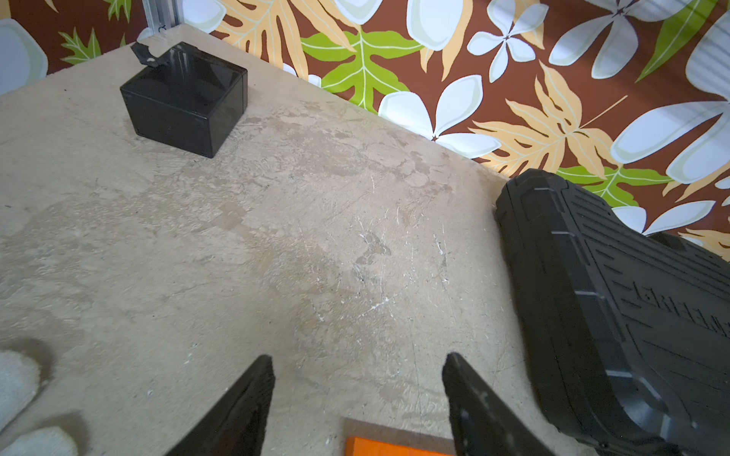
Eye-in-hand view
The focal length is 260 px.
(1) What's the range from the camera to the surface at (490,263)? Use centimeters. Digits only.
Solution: 31.2
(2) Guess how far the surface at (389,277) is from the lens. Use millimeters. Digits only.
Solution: 251
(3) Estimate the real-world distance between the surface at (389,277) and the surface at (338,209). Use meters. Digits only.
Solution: 0.087
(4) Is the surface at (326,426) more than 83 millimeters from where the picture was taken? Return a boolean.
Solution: True
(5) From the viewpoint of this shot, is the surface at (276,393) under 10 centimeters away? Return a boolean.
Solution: False
